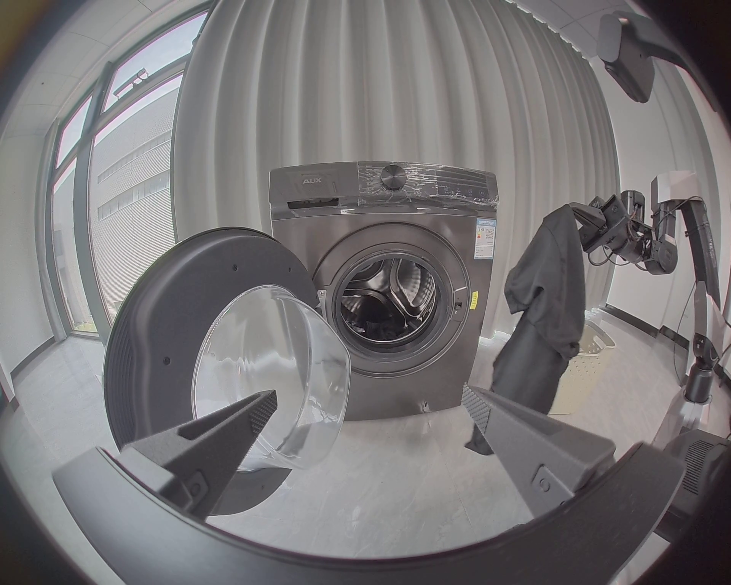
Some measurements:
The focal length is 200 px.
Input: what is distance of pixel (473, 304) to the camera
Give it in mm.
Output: The camera is 529 mm from pixel (473, 304).
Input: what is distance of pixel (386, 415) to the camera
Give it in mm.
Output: The camera is 657 mm from pixel (386, 415).
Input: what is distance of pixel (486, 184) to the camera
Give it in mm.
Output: The camera is 422 mm from pixel (486, 184).
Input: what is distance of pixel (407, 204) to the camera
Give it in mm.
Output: The camera is 429 mm from pixel (407, 204).
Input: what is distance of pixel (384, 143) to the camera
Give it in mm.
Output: The camera is 762 mm from pixel (384, 143).
